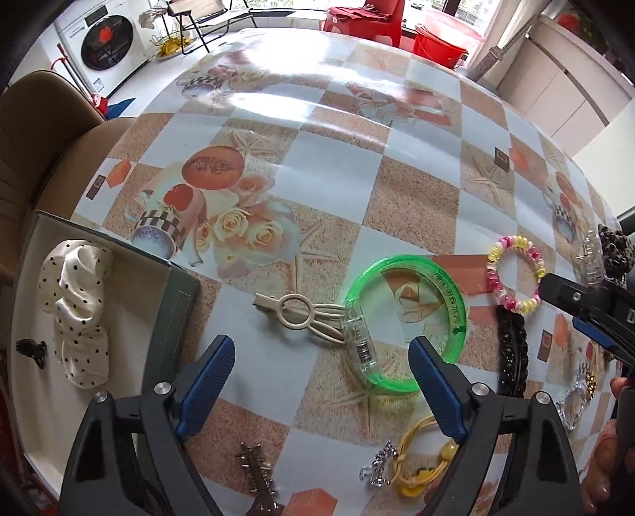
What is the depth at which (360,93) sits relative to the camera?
0.18m

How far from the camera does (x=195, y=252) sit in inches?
5.48

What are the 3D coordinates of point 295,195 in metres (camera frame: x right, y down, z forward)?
(-0.016, -0.048, 0.152)

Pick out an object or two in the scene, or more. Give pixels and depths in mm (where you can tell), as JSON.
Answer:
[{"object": "cream clip", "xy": [294, 315], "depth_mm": 131}, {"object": "counter", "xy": [397, 179], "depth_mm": 160}, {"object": "green bangle", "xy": [404, 323]}, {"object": "box", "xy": [179, 305], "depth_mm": 114}, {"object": "dotted scrunchie", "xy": [78, 305]}]

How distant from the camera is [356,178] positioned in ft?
0.52

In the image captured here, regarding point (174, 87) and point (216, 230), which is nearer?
point (216, 230)

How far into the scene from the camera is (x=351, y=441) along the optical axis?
0.12m

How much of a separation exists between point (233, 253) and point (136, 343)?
88 mm

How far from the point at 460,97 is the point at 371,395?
300 mm

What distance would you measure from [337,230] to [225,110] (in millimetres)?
152

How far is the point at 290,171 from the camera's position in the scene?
156mm

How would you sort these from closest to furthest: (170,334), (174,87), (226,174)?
1. (170,334)
2. (226,174)
3. (174,87)

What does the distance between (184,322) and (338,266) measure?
0.10m

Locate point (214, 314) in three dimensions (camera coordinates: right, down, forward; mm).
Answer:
(-61, 25, 131)

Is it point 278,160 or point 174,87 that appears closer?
point 278,160

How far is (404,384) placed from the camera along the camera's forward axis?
118 millimetres

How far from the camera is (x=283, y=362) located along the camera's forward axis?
0.415 feet

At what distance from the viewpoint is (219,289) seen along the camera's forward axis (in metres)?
0.13
